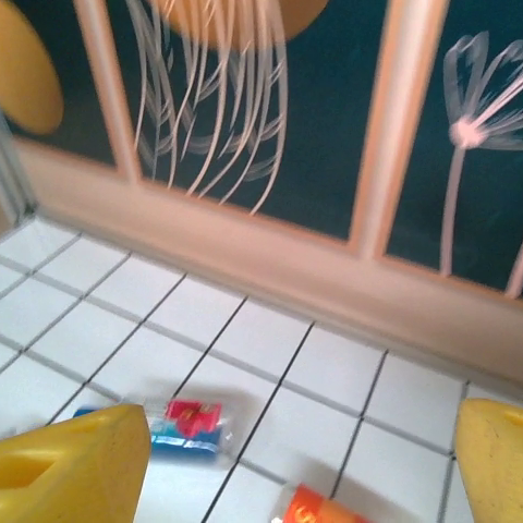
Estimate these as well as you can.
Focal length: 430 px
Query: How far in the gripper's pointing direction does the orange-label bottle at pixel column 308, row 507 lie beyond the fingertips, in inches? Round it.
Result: 6 in
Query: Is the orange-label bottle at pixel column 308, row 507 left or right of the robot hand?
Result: right
